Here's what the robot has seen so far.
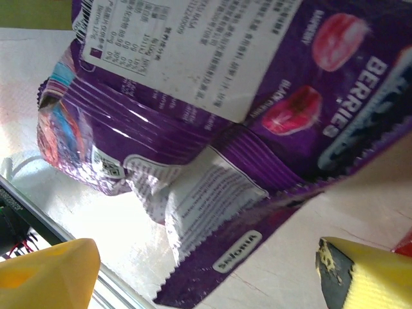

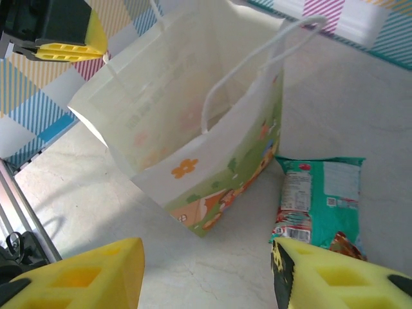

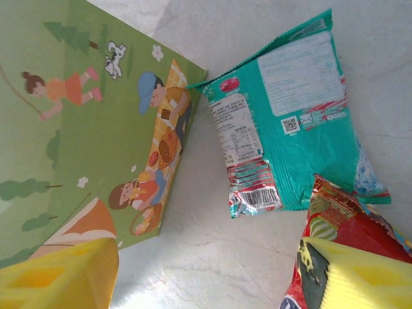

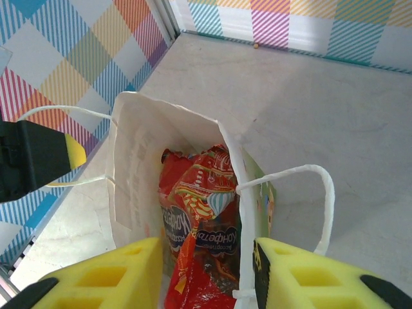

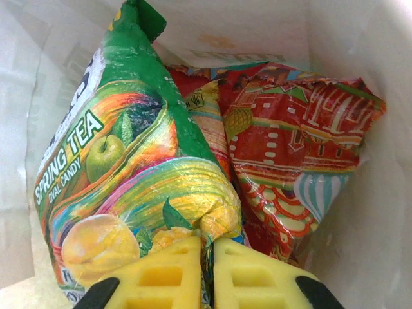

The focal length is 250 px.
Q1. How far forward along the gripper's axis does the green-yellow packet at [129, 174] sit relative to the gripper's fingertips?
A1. 0.4 inches

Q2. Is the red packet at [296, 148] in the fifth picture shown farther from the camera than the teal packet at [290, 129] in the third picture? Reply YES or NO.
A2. NO

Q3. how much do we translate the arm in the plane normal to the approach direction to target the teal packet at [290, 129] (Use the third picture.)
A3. 2.6 inches right and 0.1 inches up

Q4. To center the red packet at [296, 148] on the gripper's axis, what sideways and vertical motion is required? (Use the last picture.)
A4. 1.5 inches right and 1.1 inches up

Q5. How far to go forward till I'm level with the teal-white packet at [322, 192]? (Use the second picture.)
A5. 9.6 inches

